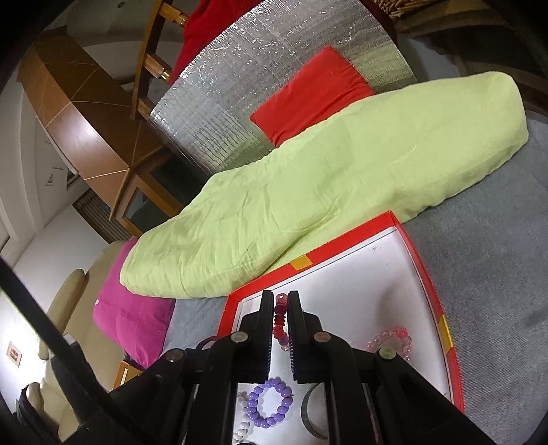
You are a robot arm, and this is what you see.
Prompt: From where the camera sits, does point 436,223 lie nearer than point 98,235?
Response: yes

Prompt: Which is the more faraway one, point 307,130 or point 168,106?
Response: Point 168,106 lies farther out.

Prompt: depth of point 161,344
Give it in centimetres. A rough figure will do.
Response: Its depth is about 43 centimetres.

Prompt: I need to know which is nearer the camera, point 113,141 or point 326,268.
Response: Point 326,268.

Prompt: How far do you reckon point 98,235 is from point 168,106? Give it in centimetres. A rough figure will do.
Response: Straight line: 411 centimetres.

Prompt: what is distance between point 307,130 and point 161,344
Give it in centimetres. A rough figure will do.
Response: The distance is about 68 centimetres.

